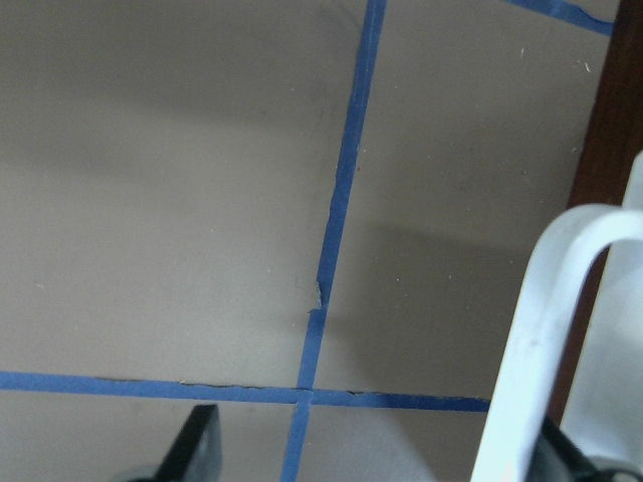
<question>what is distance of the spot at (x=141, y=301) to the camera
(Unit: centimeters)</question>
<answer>24.1 centimeters</answer>
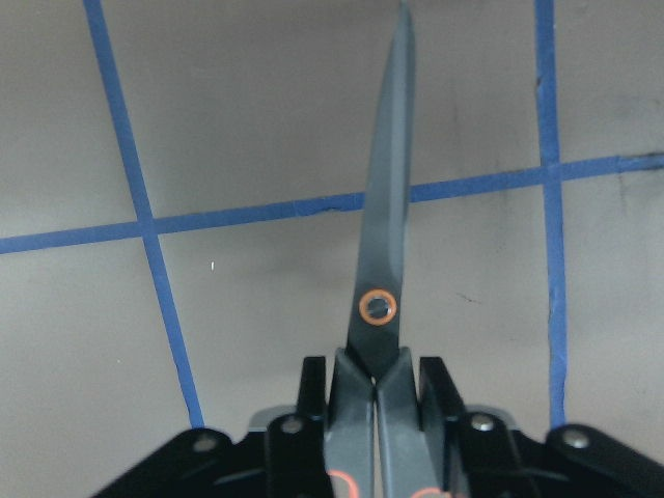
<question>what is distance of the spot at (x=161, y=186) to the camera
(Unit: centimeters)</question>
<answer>29.2 centimeters</answer>
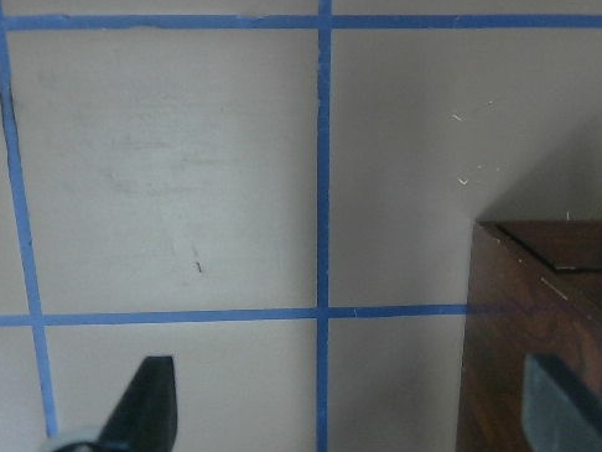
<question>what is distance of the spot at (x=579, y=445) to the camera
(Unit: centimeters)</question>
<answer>11.9 centimeters</answer>
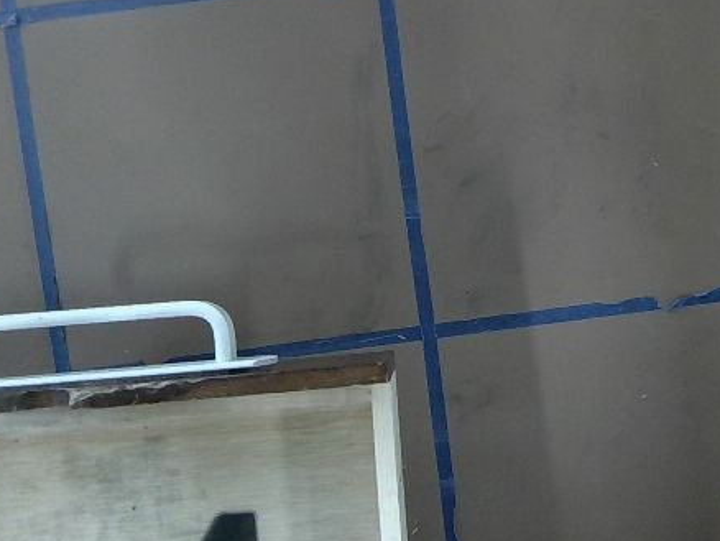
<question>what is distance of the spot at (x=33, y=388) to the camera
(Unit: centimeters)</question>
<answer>36.8 centimeters</answer>
